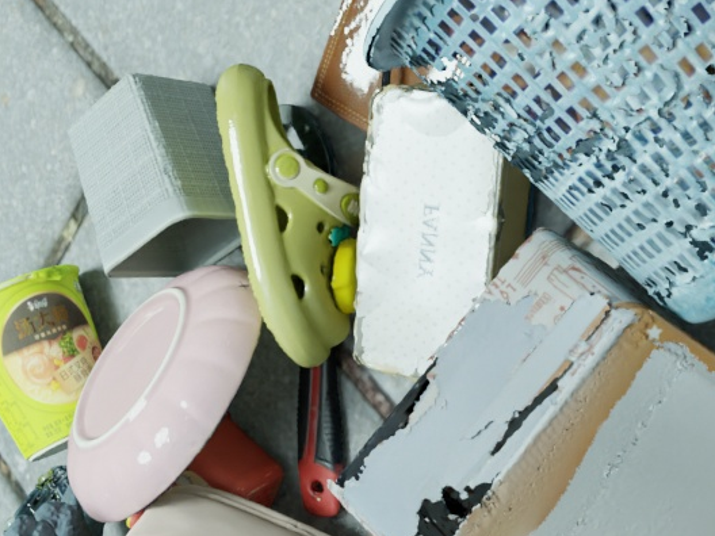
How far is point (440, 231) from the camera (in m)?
0.676
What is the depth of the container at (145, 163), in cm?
84.5
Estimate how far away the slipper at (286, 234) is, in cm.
75.4
